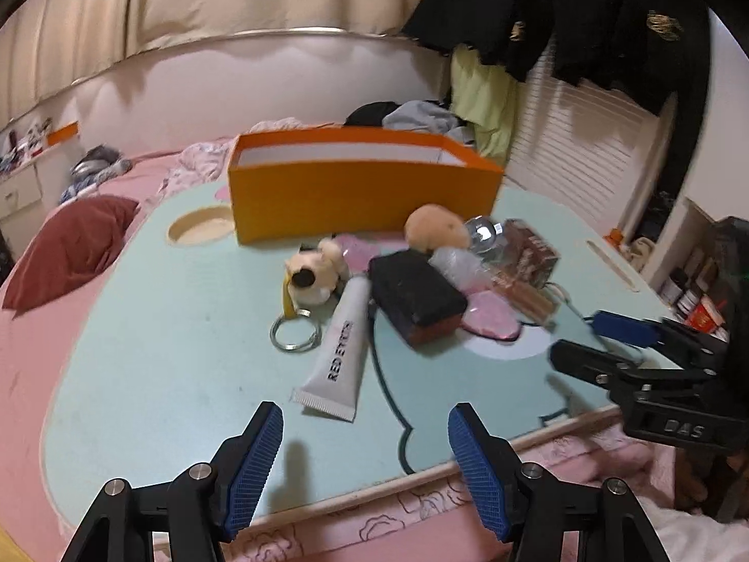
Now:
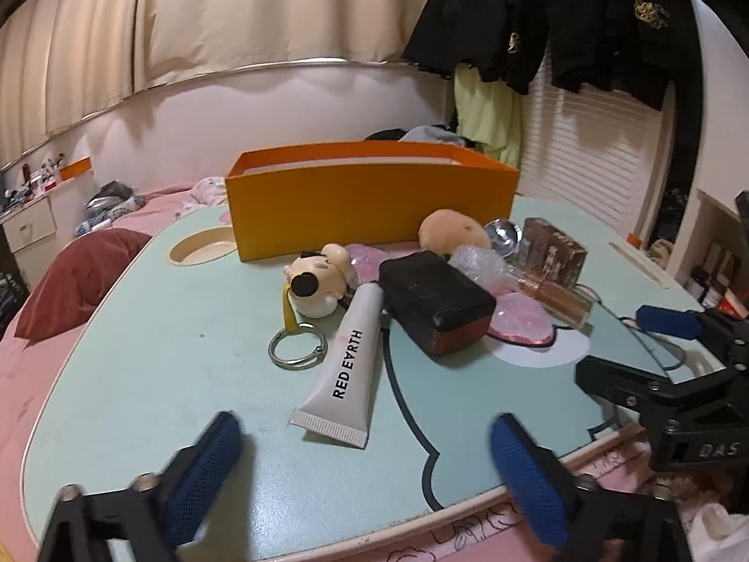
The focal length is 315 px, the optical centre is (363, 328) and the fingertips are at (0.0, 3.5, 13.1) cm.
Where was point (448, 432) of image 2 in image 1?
[420, 411]
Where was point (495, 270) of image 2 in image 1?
[471, 271]
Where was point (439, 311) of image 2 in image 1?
[418, 310]
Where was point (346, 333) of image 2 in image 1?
[338, 324]
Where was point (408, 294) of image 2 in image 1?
[392, 292]
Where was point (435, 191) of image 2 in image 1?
[424, 186]
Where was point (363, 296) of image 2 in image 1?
[353, 291]
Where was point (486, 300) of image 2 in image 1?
[460, 300]
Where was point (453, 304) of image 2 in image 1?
[430, 304]
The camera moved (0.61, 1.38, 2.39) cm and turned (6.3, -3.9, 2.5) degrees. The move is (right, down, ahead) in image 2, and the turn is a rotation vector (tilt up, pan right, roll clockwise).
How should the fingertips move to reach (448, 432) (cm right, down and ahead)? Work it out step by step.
Match in image 1: (420, 411)
Lens distortion: too large to triangulate
Depth: about 11.8 cm
Right of the camera: about 3.4 cm
Down from the camera: about 4.2 cm
From the fingertips = (right, down, depth) - fingertips = (3.4, 4.2, 11.8) - (0.0, 3.5, 13.1) = (3.4, 0.7, -1.3) cm
Between the fingers? maybe
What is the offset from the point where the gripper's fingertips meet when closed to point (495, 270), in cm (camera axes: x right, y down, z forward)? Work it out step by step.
Match in image 1: (471, 271)
Lens distortion: small
Without the rotation = (471, 271) rotated by (-6.3, 3.9, -2.5) degrees = (492, 300)
Shift in y = 300 - 270 = 30 px
Pixels from centre = 300 - 328 = -28 px
Depth = (focal length * move down - pixels from centre * move ahead) / shift = (315 * 1.38 - (-28) * 2.39) / 30 = (434.7 - (-66.92)) / 30 = 501.62 / 30 = 16.7 cm
Right of the camera: about 7.6 cm
Down from the camera: about -3.3 cm
From the fingertips = (right, down, depth) - fingertips = (7.6, -3.3, 16.7) - (0.0, 3.5, 13.1) = (7.6, -6.8, 3.6) cm
Between the fingers? no
